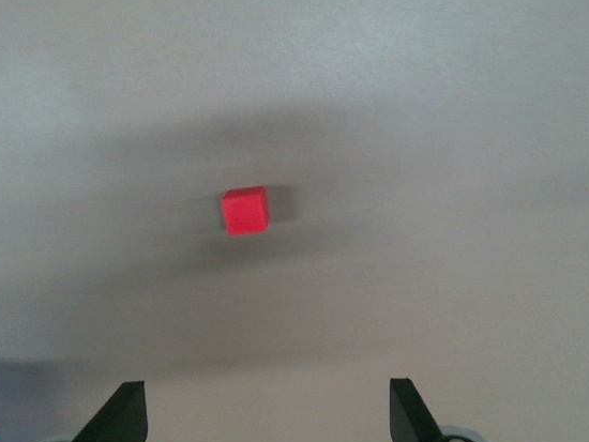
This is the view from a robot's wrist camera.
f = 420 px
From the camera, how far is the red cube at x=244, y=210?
Approximately 370 millimetres.

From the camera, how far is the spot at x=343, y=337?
Approximately 445 millimetres.

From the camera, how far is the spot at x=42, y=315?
Approximately 453 millimetres.

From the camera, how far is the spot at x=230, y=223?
Approximately 373 millimetres.

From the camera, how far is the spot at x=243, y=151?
Approximately 384 millimetres.

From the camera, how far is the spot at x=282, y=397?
Approximately 475 millimetres.

